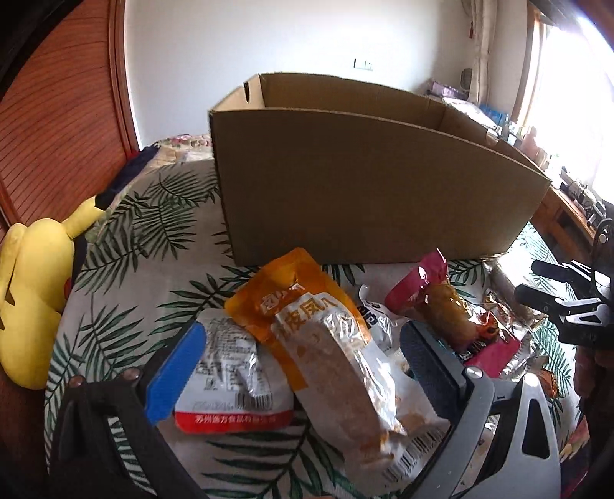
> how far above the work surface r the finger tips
About 2.9 cm
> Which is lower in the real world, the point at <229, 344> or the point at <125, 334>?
The point at <125, 334>
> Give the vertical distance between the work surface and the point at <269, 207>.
About 6.1 cm
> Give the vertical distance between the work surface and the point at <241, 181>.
About 8.1 cm
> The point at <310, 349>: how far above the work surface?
About 3.0 cm
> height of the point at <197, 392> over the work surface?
About 2.3 cm
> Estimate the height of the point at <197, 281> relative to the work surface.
About 0.0 cm
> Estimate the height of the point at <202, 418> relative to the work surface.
About 1.8 cm
